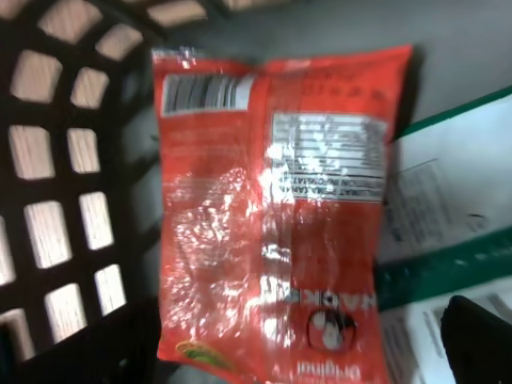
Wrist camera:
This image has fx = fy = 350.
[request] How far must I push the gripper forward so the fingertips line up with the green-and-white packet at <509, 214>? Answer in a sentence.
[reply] For the fingertips to be even with the green-and-white packet at <509, 214>, the arm must advance 4.9 centimeters.
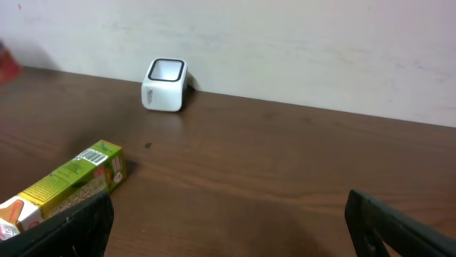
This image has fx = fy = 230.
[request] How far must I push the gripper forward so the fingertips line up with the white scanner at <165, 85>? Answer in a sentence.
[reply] For the fingertips to be even with the white scanner at <165, 85>, the arm must advance 40.4 centimeters.
